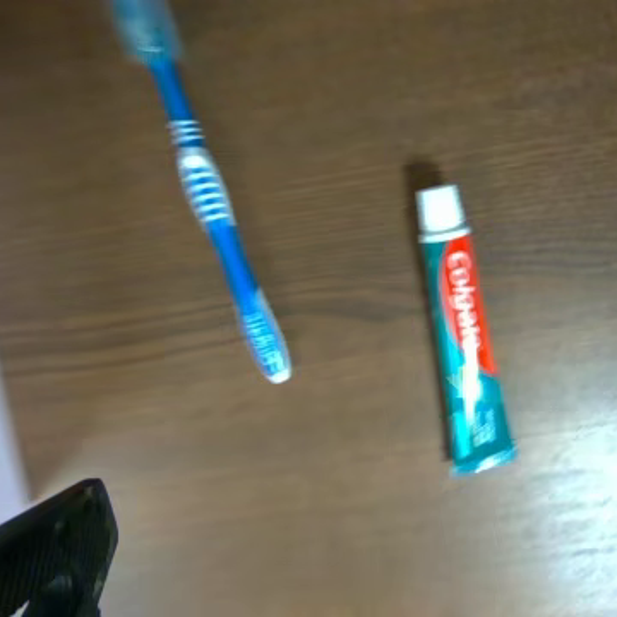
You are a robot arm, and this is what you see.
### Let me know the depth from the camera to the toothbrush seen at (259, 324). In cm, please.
26.6

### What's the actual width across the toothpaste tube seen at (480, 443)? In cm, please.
2.4

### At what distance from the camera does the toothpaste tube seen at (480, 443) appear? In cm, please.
27.7

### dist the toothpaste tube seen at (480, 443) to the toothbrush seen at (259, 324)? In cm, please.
12.3

